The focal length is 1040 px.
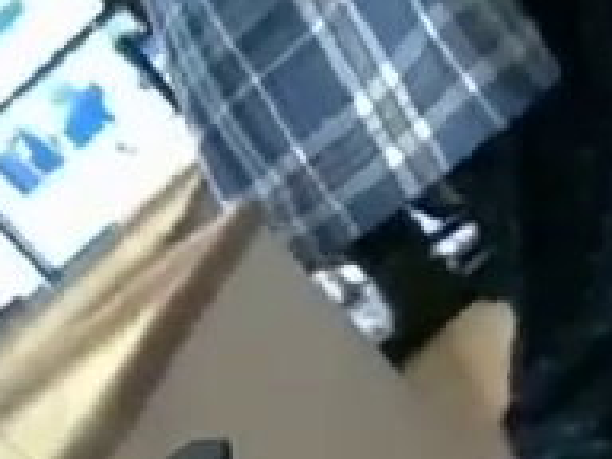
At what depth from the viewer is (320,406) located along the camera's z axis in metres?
0.287

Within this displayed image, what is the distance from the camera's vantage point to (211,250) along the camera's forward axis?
0.279 meters

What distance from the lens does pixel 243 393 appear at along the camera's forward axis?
0.256m

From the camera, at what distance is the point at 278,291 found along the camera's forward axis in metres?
0.305

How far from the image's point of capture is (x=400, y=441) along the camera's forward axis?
1.049 ft

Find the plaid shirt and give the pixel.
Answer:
[304, 4]

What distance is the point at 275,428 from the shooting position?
0.259m
